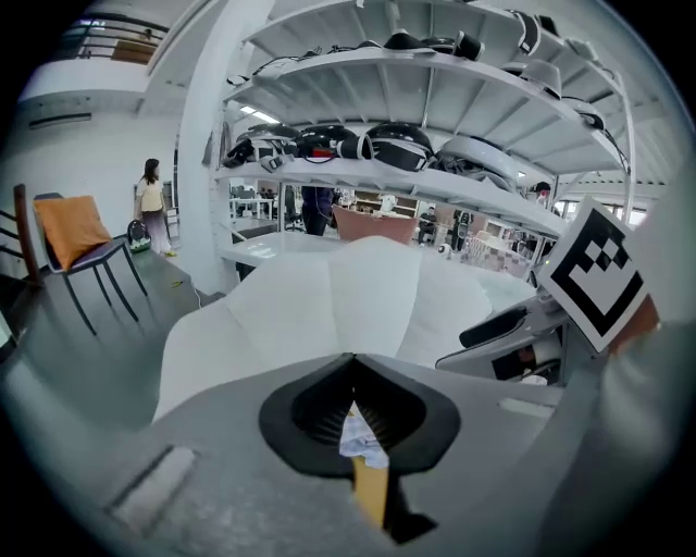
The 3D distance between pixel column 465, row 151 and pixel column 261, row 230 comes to 1334 mm.
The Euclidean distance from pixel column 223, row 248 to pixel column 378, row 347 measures 970 mm.
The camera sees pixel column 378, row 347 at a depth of 375 mm.
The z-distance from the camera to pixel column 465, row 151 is 384 mm.
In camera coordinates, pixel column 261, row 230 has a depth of 1180 mm.
